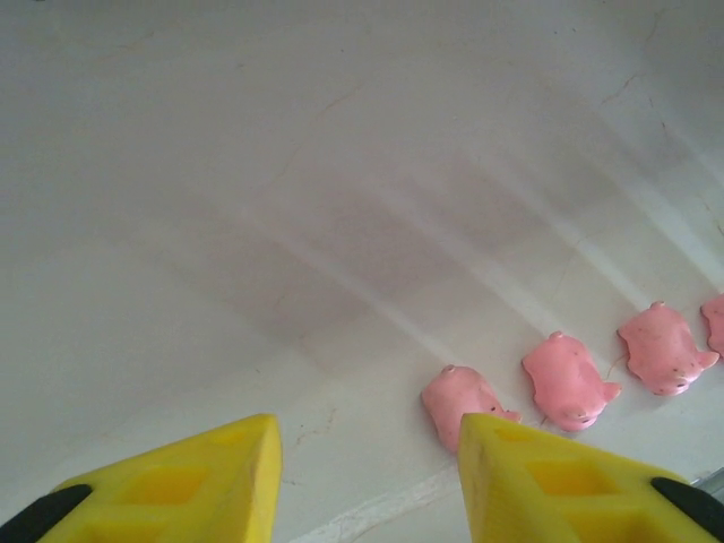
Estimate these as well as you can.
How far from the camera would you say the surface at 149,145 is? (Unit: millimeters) roughly 199 mm
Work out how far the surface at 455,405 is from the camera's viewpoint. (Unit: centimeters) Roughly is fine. roughly 19 cm
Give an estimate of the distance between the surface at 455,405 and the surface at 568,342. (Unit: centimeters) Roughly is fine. roughly 6 cm
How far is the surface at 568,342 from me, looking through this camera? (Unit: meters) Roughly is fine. roughly 0.21 m
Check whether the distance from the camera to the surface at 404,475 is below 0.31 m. yes
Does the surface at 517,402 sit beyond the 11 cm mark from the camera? yes
